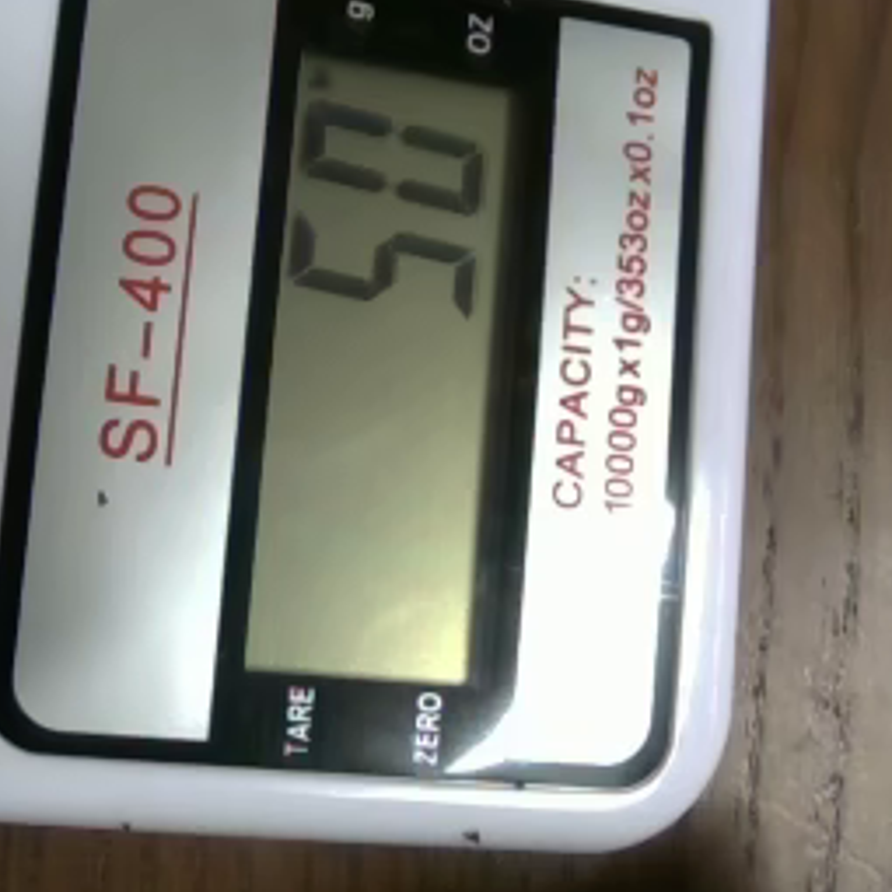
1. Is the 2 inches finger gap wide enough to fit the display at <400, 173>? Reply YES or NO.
YES
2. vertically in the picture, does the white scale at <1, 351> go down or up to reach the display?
Up
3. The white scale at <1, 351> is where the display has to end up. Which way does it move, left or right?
Left
